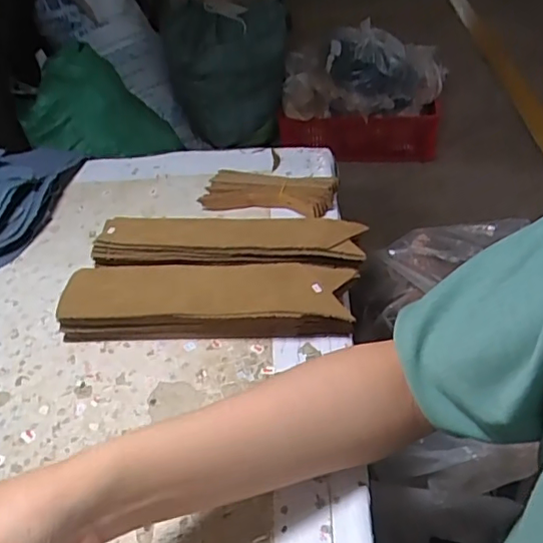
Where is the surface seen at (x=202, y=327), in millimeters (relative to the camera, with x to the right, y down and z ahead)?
(-56, 45, 460)

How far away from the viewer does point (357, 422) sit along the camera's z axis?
351 millimetres

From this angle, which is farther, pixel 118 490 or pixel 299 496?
pixel 299 496

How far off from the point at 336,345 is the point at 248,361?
0.072 m

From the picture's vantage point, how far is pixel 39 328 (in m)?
0.500

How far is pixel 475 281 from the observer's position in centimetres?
32.9

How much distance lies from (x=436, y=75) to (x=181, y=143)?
37.79 inches

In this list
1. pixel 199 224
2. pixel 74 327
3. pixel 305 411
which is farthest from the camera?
pixel 199 224

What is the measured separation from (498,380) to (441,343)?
4.0 cm

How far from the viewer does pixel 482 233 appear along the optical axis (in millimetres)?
882

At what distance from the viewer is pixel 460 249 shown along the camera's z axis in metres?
0.770

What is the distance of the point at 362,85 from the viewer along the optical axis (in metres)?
1.890

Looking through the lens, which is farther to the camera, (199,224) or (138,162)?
(138,162)

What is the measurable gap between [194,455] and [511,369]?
0.174 m

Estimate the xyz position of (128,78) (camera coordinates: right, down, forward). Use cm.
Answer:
(-50.4, -68.1, 199.8)

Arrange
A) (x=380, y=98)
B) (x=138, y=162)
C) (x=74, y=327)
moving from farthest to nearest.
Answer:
(x=380, y=98) > (x=138, y=162) > (x=74, y=327)

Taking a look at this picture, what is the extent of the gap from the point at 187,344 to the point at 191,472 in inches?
6.84

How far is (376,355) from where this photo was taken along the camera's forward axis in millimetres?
372

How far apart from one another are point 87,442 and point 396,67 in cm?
180.4

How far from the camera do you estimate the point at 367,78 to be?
189.3cm

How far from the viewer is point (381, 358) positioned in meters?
0.369

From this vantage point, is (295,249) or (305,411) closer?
(305,411)

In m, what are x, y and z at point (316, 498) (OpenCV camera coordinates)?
(0.029, 0.148, 0.368)
